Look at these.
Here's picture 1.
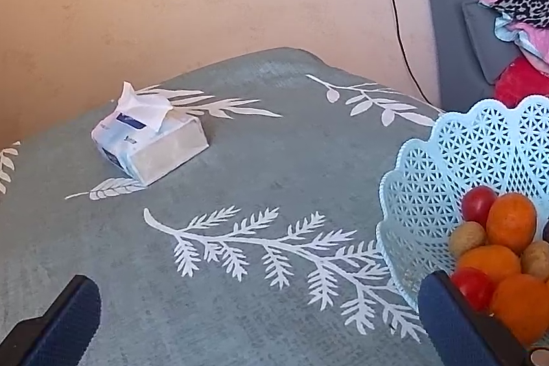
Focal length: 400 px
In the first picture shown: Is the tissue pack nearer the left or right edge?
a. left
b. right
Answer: a. left
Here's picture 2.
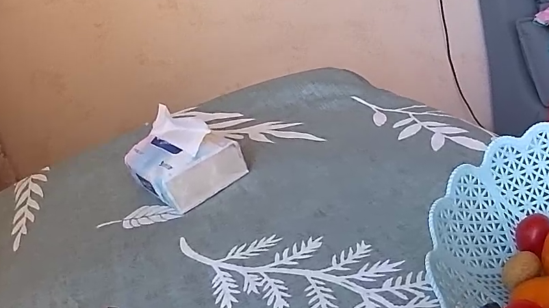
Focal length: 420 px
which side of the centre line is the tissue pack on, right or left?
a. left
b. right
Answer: a. left
